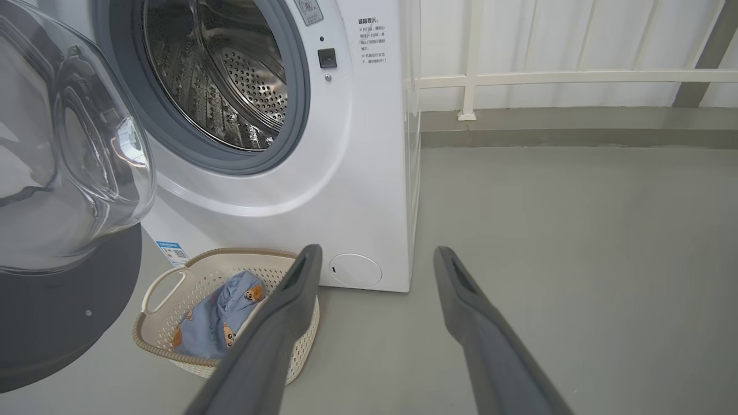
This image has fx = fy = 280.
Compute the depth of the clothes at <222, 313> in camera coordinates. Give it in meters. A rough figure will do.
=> About 0.53m.
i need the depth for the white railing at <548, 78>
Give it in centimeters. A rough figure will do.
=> About 102cm.
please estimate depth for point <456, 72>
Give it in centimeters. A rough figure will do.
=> About 109cm.
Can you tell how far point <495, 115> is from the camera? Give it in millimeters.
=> About 1162mm.
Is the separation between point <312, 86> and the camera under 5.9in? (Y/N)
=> N.
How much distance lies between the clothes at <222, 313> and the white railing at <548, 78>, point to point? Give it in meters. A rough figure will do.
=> About 1.23m.
